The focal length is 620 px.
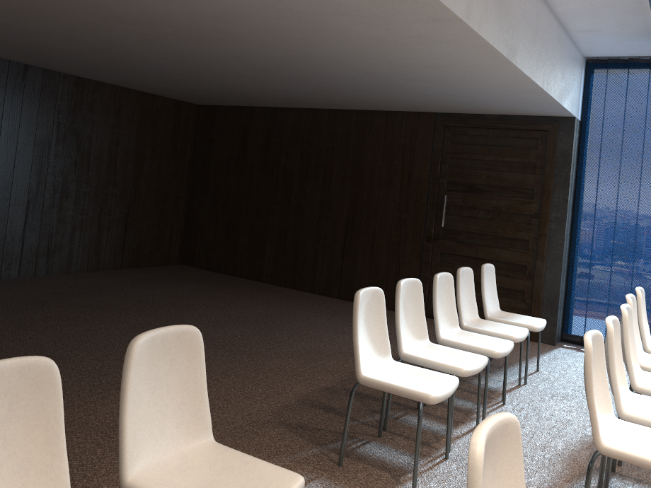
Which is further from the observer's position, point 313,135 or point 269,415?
point 313,135

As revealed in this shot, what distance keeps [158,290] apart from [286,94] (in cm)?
276

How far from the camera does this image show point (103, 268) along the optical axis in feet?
27.3

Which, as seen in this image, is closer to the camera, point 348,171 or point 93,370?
point 93,370

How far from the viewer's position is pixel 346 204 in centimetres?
804

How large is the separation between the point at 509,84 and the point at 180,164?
5527mm

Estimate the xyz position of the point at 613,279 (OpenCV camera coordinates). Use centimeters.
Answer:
(304, 36, 668)

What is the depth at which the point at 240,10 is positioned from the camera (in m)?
3.62

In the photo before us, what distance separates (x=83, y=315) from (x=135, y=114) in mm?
3423

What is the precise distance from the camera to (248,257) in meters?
8.88

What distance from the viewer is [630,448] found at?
112 inches

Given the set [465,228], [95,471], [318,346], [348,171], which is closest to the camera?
[95,471]

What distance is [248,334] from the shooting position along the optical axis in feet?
19.3

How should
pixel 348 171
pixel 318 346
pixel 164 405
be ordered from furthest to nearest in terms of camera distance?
pixel 348 171 → pixel 318 346 → pixel 164 405

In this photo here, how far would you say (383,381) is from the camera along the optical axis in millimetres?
3357

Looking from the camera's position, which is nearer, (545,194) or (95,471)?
(95,471)

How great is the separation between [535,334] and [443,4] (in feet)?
15.4

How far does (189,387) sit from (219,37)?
2.92m

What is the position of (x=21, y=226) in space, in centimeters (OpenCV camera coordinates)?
(-352, -20, 719)

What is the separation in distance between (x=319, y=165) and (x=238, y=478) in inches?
248

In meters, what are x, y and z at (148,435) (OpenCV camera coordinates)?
(-0.60, 0.64, 2.20)

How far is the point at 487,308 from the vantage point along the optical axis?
5637 millimetres

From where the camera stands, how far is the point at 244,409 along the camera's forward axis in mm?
4061
